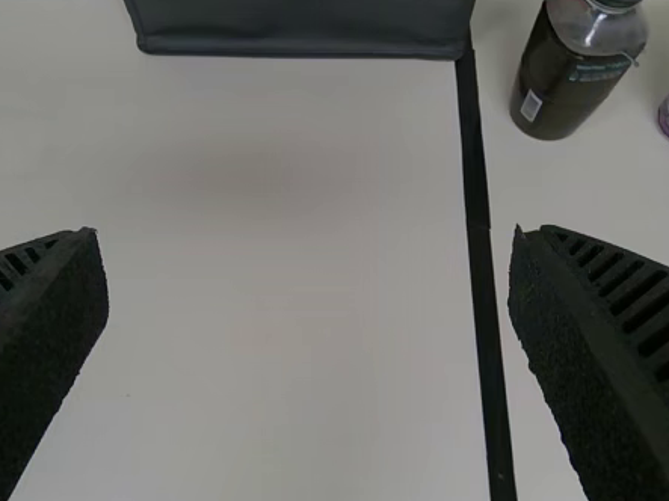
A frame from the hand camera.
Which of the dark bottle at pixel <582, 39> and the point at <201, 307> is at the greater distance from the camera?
point at <201, 307>
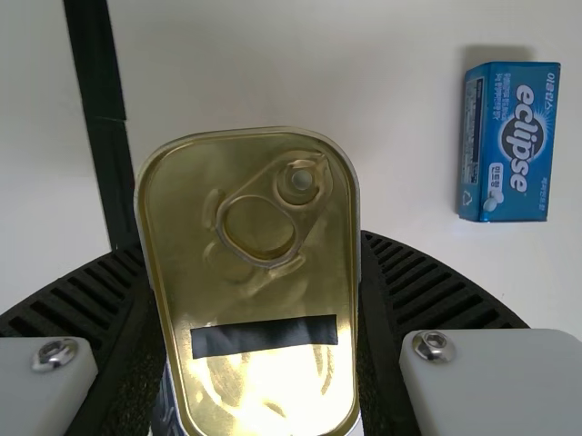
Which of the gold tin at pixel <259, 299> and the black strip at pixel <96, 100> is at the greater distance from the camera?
black strip
